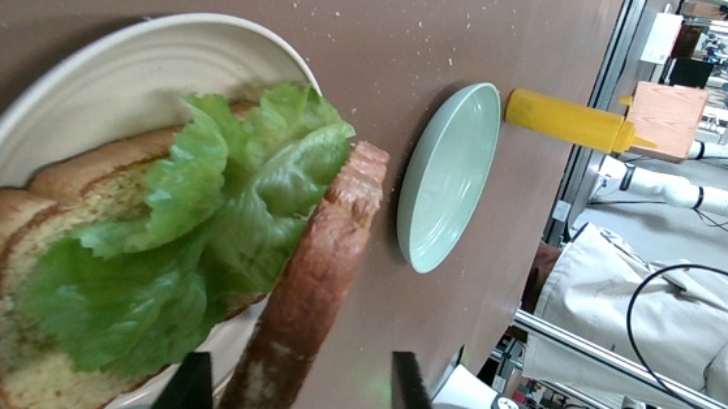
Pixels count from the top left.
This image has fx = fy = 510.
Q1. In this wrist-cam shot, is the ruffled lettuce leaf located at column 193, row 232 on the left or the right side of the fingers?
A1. left

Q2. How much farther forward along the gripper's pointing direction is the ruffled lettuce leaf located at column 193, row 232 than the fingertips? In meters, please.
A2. 0.041 m

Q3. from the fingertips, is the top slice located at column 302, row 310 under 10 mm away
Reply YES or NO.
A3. NO

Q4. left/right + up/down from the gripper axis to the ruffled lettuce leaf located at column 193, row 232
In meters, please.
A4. 0.046 m left, then 0.040 m up

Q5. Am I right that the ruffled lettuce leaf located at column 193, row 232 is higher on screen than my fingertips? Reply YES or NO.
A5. YES

